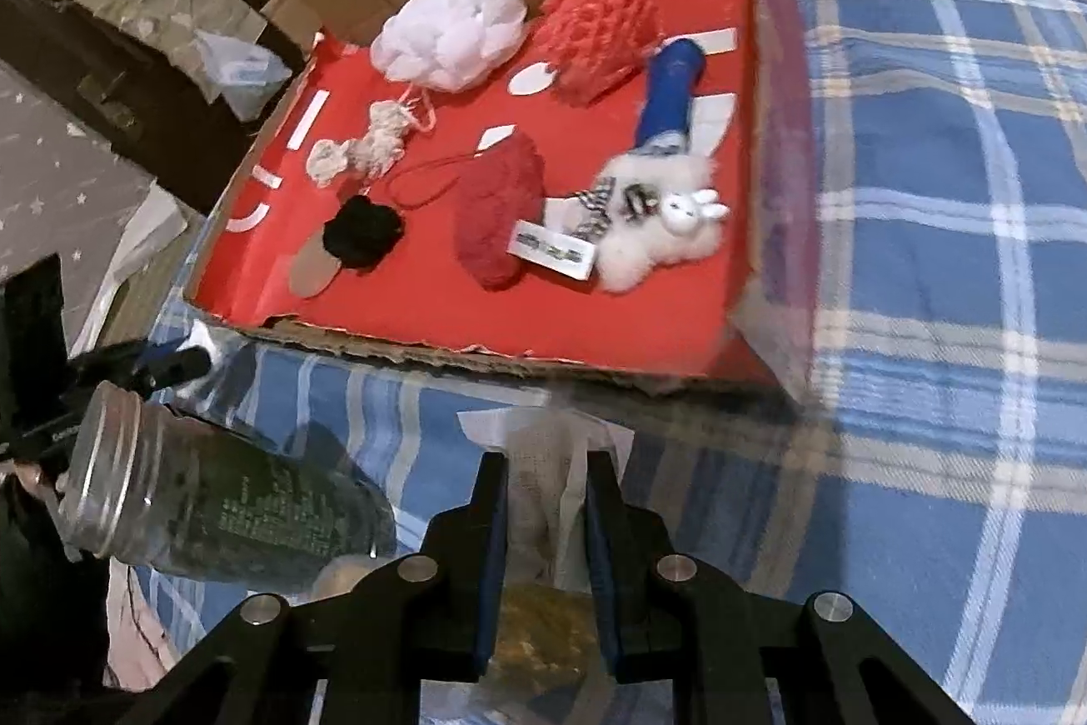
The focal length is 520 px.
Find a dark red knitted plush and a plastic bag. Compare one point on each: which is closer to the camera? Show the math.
Dark red knitted plush: pixel (501, 183), depth ~ 19.7 cm
Plastic bag: pixel (246, 74), depth ~ 109.3 cm
Comparison: 19.7 < 109.3
Answer: dark red knitted plush
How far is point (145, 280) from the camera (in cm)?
101.2
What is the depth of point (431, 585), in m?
0.073
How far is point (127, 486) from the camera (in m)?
0.106
